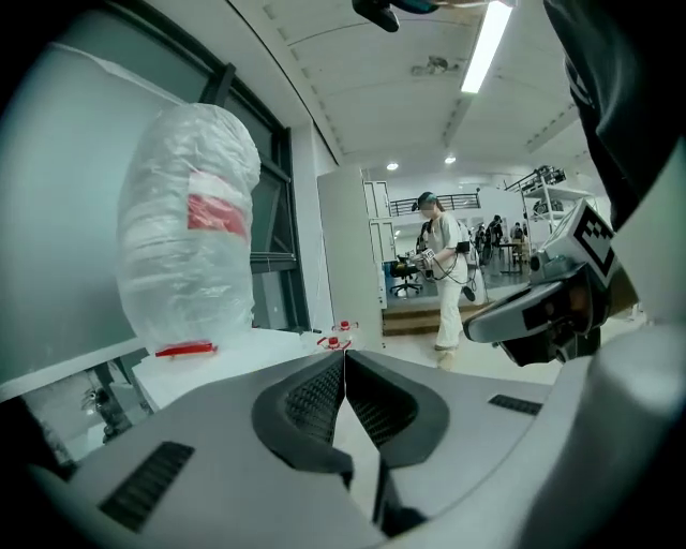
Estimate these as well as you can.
Measure how far the spot at <301, 230> and the spot at <389, 334> are from each other.
A) 8.22 m B) 4.92 m C) 2.94 m D) 1.76 m
=> D) 1.76 m
Estimate how far from the lens the spot at <220, 184> is.
A) 0.10 m B) 0.22 m C) 0.07 m D) 0.15 m
=> B) 0.22 m
Between the spot at <389, 334> and the spot at <312, 316>, which is nearer the lens?
A) the spot at <312, 316> B) the spot at <389, 334>
=> A) the spot at <312, 316>
the spot at <325, 320> vs the spot at <385, 339>, which is further away
A) the spot at <325, 320> B) the spot at <385, 339>
=> B) the spot at <385, 339>
Work out how far the spot at <331, 278> is from the camera's viewpoint.
A) 0.40 m B) 1.53 m C) 0.78 m D) 3.01 m
=> B) 1.53 m
For the log: distance between the spot at <220, 184> and the spot at <312, 316>?
A) 1.04 m B) 1.50 m C) 0.72 m D) 2.18 m
=> B) 1.50 m
From where this photo was taken, how far away is the spot at <301, 230>?
A) 0.85 m B) 1.57 m
=> B) 1.57 m
